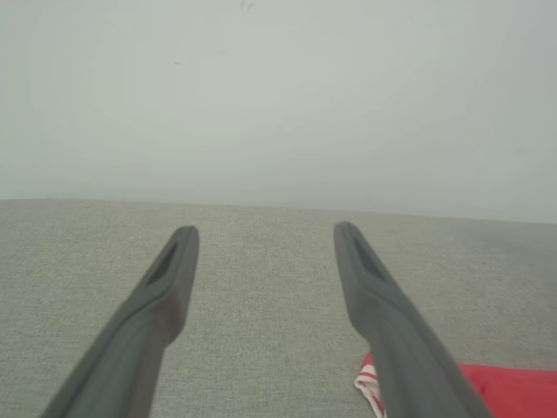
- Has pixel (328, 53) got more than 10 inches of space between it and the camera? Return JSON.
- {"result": true}
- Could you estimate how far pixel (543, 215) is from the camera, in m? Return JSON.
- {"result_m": 0.740}
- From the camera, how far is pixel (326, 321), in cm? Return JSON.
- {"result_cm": 29.8}
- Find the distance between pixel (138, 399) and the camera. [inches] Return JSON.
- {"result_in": 2.5}
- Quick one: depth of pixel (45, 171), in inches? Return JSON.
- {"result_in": 24.2}
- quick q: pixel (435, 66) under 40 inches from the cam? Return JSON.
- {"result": true}
